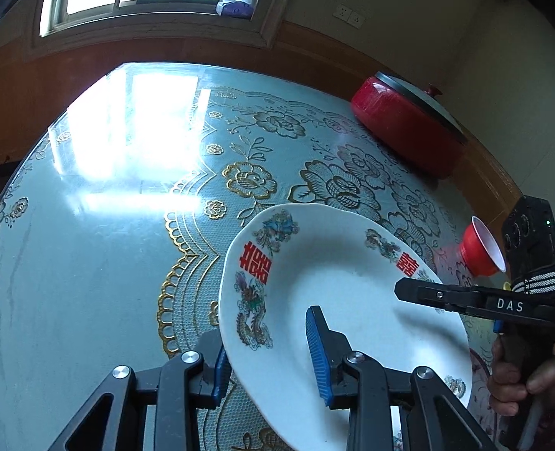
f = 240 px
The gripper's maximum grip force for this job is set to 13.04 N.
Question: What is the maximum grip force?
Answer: The maximum grip force is 13.04 N.

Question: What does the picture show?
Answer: A black gripper is at a large white dish with floral decoration on a shiny, flower-patterned table, with a red lidded pot and a small red cup or bowl nearby.

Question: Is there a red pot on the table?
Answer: Yes, there is a red pot with a lid on the table.

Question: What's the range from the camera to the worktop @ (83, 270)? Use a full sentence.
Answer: From the viewpoint of this photo, the worktop @ (83, 270) is 12.1 centimeters away.

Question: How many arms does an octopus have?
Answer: An octopus has eight arms.

